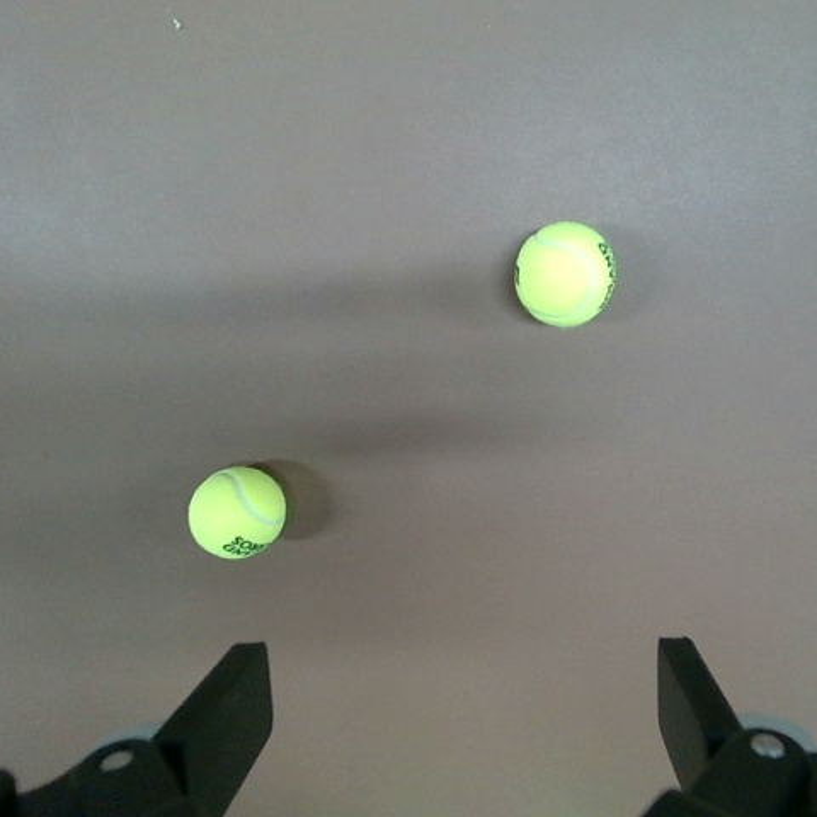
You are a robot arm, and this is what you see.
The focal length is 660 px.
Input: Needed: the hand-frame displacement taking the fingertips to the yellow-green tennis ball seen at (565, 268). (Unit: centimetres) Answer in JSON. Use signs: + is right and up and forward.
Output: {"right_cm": 5.0, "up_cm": 12.0, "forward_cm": 26.3}
